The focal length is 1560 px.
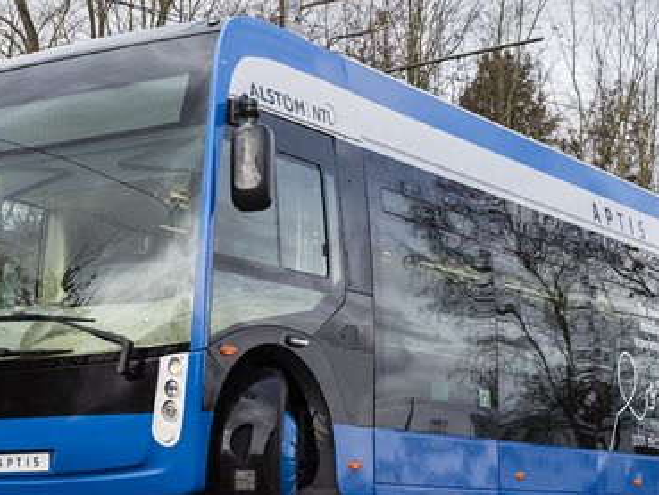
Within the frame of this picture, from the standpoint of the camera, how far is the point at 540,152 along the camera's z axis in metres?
14.1

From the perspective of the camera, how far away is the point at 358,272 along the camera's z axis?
10.8m

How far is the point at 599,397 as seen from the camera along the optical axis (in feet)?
45.8

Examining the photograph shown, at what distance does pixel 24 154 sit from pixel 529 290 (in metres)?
4.81

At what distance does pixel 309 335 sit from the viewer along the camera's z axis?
1011 cm

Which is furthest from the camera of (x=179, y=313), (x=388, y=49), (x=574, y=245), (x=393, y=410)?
(x=388, y=49)

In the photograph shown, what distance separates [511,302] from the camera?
12790 millimetres

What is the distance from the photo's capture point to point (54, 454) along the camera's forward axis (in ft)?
30.7

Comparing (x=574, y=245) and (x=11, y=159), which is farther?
(x=574, y=245)

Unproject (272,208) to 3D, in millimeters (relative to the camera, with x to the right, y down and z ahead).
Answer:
(-369, -254, 10055)

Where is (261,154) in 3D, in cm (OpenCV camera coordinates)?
(-41, -56, 931)

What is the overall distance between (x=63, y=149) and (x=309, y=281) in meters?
1.82

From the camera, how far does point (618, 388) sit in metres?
14.4

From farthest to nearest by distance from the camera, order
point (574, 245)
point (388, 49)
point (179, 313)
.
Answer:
1. point (388, 49)
2. point (574, 245)
3. point (179, 313)

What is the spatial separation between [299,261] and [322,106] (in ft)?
4.18

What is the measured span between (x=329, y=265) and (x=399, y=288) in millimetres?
933

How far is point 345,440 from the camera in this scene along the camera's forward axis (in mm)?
10315

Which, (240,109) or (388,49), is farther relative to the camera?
(388,49)

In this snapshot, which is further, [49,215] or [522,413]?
[522,413]

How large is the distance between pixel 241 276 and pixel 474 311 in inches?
123

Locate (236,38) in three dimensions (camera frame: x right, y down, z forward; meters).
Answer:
(-0.60, -1.36, 10.12)

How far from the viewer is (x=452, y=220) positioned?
40.1 ft

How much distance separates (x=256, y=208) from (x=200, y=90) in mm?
952
